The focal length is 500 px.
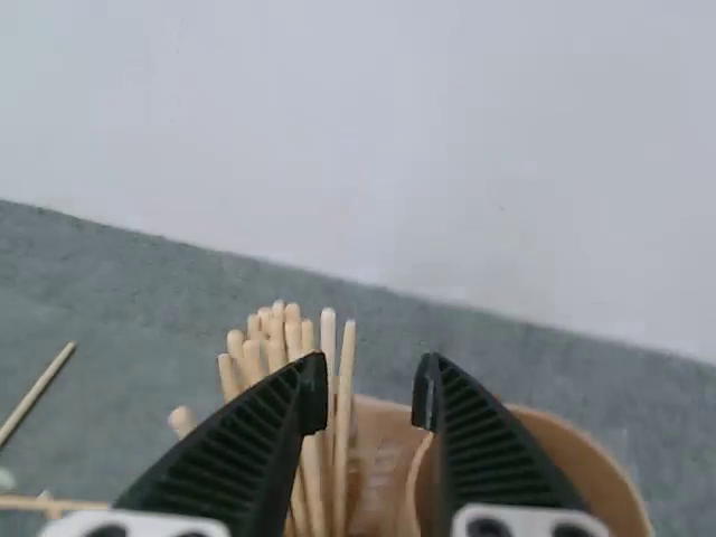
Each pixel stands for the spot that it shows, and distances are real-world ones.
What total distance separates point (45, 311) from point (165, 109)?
18.4 cm

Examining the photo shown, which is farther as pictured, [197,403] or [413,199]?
[413,199]

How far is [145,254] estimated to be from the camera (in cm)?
45.8

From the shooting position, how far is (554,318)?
0.493 meters

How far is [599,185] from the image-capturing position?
0.395 m

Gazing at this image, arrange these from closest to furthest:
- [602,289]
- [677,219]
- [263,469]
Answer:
[263,469] < [677,219] < [602,289]

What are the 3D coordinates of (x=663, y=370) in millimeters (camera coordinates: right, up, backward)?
(282, -97, -484)

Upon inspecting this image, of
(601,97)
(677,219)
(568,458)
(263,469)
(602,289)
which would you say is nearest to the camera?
(263,469)

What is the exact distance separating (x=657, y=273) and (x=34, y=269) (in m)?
0.532

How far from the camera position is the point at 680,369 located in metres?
0.488

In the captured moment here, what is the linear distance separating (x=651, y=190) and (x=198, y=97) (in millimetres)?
358

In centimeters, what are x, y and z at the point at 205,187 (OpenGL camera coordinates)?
(-14.5, 7.2, -44.7)

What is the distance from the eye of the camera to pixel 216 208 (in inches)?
18.15

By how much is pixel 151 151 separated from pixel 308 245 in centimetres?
15.5

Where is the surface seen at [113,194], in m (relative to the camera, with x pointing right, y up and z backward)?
(-0.236, 0.069, -0.466)

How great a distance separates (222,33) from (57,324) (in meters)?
0.251

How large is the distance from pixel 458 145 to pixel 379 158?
6.2cm

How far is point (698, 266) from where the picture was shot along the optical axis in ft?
1.421

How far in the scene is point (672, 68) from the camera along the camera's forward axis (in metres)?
0.334

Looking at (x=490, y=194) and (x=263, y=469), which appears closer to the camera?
(x=263, y=469)

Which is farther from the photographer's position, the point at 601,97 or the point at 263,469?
the point at 601,97

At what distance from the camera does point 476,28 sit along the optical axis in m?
0.334

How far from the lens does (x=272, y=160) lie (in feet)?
1.377
